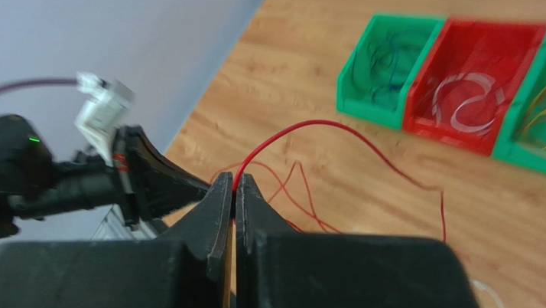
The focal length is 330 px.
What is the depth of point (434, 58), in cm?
49.8
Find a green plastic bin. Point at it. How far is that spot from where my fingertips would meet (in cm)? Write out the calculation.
Where the fingertips would meet: pixel (232, 178), depth ≈ 14.9 cm
Green plastic bin: pixel (397, 40), depth ≈ 59.6 cm
Forward = object depth - fingertip depth = 59.6 - 14.9 = 44.7 cm
Right of the fingertips ≈ 29.8 cm
Down from the fingertips ≈ -19.8 cm
Straight-line distance = √(forward² + right² + down²) = √(44.7² + 29.8² + (-19.8)²) = 57.3 cm
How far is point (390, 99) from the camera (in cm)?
58.6
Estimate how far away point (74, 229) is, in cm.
86.5
